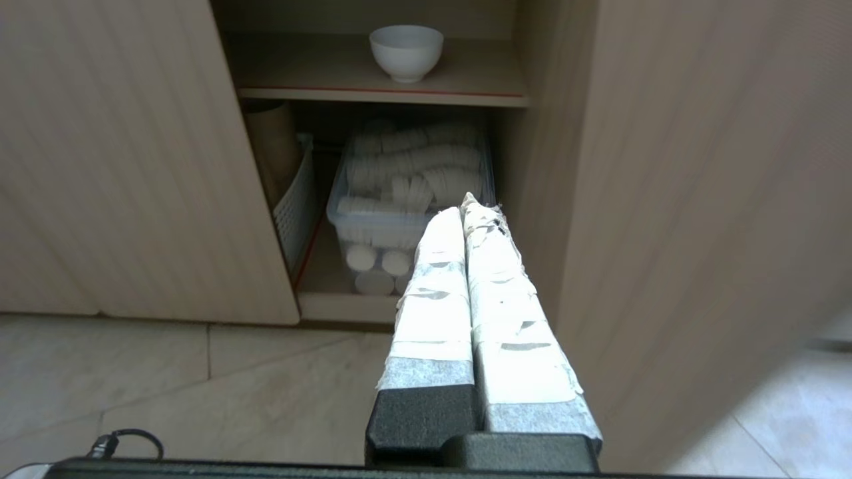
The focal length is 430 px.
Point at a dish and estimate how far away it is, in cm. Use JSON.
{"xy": [406, 52], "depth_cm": 62.5}
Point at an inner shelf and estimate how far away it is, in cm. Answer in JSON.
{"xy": [319, 74], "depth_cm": 70.0}
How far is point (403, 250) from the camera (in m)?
0.80
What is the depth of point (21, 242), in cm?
72.4
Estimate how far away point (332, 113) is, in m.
1.08
